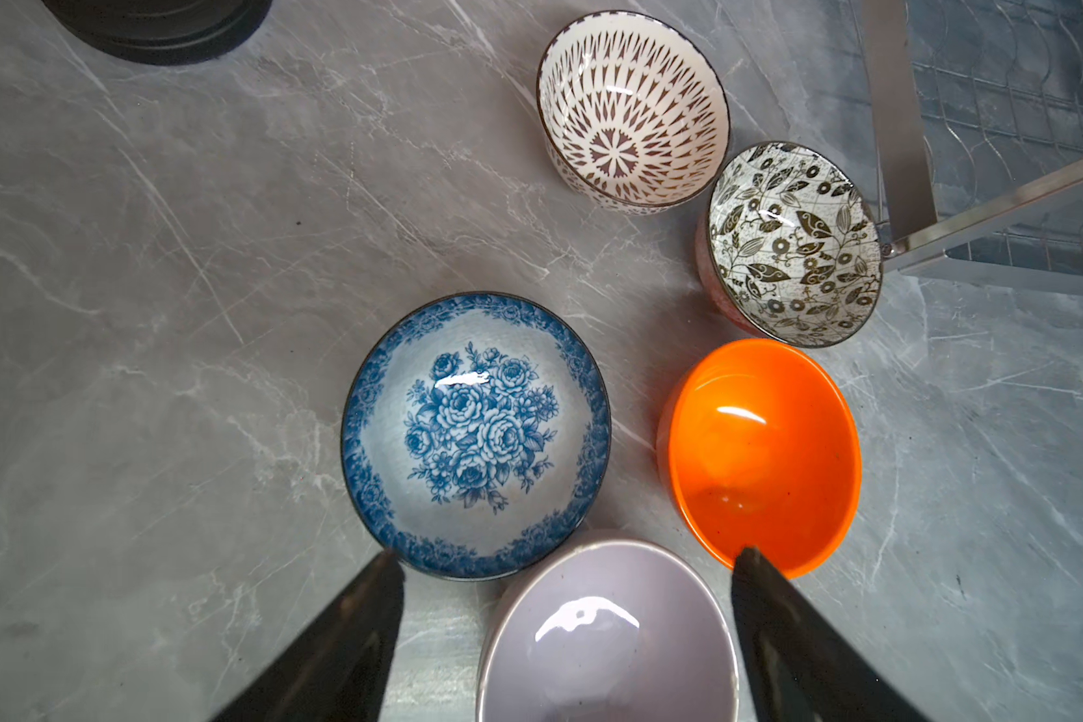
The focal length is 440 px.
Facing the same way as the lens, would the orange bowl near <760, 456> be off to your left or right?
[1] left
[2] right
2
Which side, left or right, should the arm veer to deliberately nudge the leaf-patterned bowl near <786, 250>?
[1] right
[2] left
1
